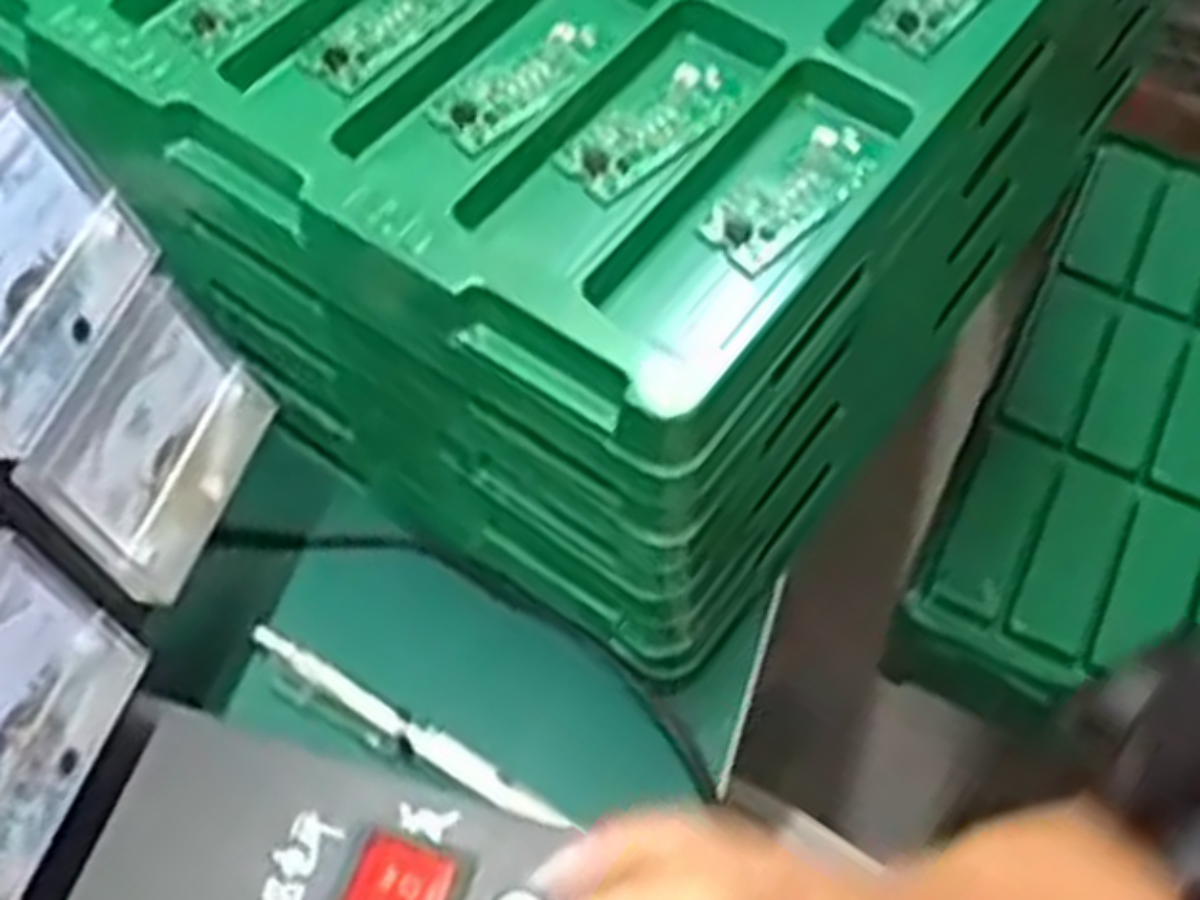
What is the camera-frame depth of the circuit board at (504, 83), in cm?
42.0
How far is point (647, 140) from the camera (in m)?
0.411
